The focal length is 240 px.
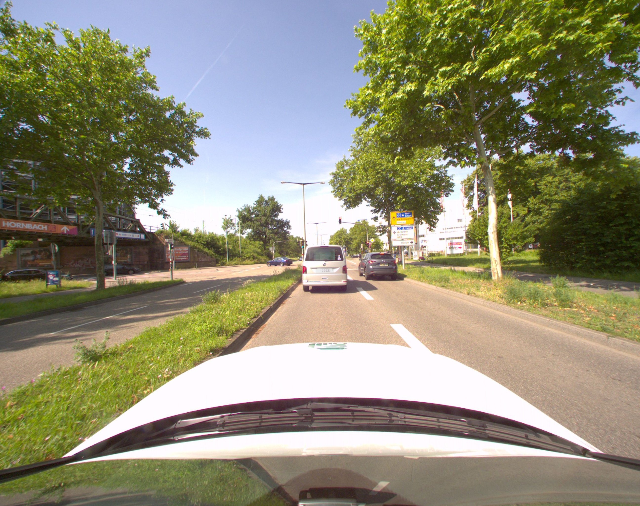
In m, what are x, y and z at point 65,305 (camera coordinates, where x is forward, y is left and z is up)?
(8.93, 9.65, -1.98)

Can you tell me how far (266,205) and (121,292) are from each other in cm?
6964

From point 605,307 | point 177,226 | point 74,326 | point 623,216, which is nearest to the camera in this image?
point 605,307

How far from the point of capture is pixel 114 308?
8566 mm

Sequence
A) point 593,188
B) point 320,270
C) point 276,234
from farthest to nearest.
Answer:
point 276,234 > point 593,188 > point 320,270

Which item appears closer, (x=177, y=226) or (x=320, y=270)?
(x=320, y=270)

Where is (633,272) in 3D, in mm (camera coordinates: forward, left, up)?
(10164, -13103, -875)

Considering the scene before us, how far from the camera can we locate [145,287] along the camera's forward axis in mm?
13272

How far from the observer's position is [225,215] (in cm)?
4845

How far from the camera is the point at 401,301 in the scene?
7.60 m

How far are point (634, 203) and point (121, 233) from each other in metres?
50.1

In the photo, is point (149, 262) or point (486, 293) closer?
point (486, 293)

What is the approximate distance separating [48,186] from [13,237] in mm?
24067

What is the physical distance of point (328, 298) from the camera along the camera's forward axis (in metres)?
8.43

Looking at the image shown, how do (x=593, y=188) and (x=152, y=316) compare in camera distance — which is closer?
(x=152, y=316)

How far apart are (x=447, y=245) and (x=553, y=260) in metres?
23.0

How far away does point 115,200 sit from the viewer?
15.8 m

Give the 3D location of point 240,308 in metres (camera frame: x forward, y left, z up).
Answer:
(5.73, 2.01, -1.34)

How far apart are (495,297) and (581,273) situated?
9274mm

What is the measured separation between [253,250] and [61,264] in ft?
115

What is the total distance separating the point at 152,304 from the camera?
9003 millimetres

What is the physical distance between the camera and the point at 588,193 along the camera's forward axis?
10.9m

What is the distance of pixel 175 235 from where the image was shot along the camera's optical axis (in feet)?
145
